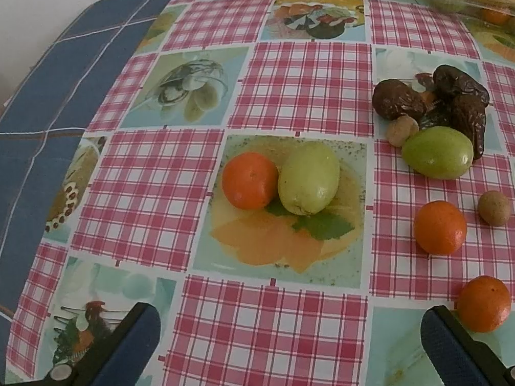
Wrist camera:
Q1. Suppose the green fruit located at (309, 175) and the orange located at (440, 226) swapped spots. In the image, which side of the green fruit located at (309, 175) would the orange located at (440, 226) then be on: left or right?
A1. left

Q2. If someone pokes the right side of the orange located at (440, 226) from the camera's perspective, does it slide farther or closer with respect to the green fruit located at (309, 175)?
A2. closer

Q3. Which side of the frame, left or right, holds the small brown fruit located at (493, 205)?
A3. right

Q4. If this photo were printed on thin paper and viewed from the front, which side would the small brown fruit located at (493, 205) be on, left or right?
A4. right

